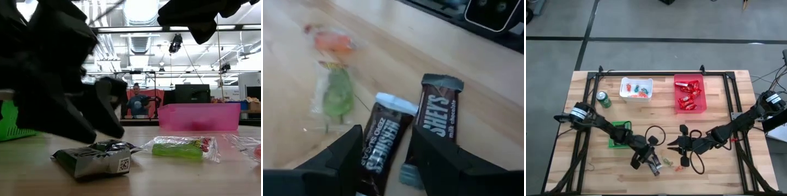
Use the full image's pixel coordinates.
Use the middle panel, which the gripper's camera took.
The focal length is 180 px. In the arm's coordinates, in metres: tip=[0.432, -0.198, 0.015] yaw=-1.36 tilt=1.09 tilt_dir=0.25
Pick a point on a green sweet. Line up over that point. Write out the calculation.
Green sweet: pixel (338, 94)
Spot straight below the gripper: (388, 136)
Error right in the picture ≈ -0.038 m
Error up in the picture ≈ 0.045 m
Picture right, in the arm's axes = (cos(yaw), sin(yaw)) = (cos(-1.36), sin(-1.36)) = (0.209, -0.978)
Picture up, in the arm's axes = (-sin(yaw), cos(yaw)) = (0.978, 0.209)
Move = error right × picture right + error up × picture up = -0.038 × (0.209, -0.978) + 0.045 × (0.978, 0.209) = (0.036, 0.047) m
Target = tip + move = (0.432, -0.198) + (0.036, 0.047) = (0.468, -0.151) m
Length of the move = √(0.036² + 0.047²) = 0.059 m
Lined up before moving (within 0.02 m)? 0.059 ≥ 0.02, so no
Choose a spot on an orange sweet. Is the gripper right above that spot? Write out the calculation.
Orange sweet: pixel (331, 40)
Spot straight below the gripper: (388, 136)
Error right in the picture ≈ -0.054 m
Error up in the picture ≈ 0.120 m
Picture right, in the arm's axes = (cos(yaw), sin(yaw)) = (cos(-1.36), sin(-1.36)) = (0.209, -0.978)
Picture up, in the arm's axes = (-sin(yaw), cos(yaw)) = (0.978, 0.209)
Move = error right × picture right + error up × picture up = -0.054 × (0.209, -0.978) + 0.120 × (0.978, 0.209) = (0.106, 0.078) m
Target = tip + move = (0.432, -0.198) + (0.106, 0.078) = (0.538, -0.120) m
Length of the move = √(0.106² + 0.078²) = 0.132 m
Lined up (within 0.02 m)? 0.132 ≥ 0.02, so no
